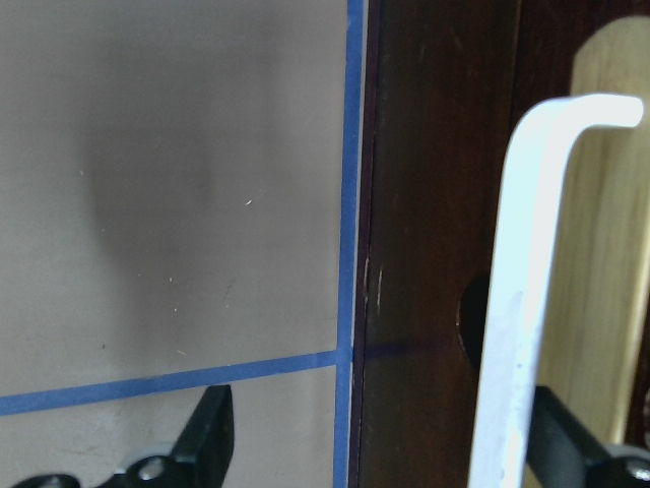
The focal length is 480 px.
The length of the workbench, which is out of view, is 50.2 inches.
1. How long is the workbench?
The workbench is 50.2 inches long.
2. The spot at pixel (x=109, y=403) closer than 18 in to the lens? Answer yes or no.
yes
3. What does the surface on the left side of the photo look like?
A flat grey surface with small specks
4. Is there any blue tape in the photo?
Yes, there are strips of blue tape on the grey surface.
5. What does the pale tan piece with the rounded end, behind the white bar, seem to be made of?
Wood
